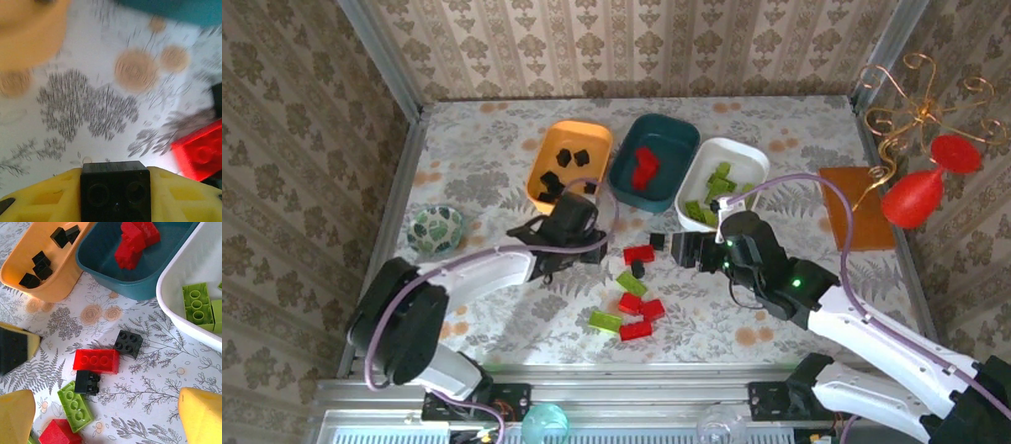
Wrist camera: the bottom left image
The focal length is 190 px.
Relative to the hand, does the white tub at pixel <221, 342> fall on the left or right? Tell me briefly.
Right for the white tub at pixel <221, 342>.
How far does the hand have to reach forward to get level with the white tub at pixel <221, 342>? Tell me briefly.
89 millimeters in the pointing direction.
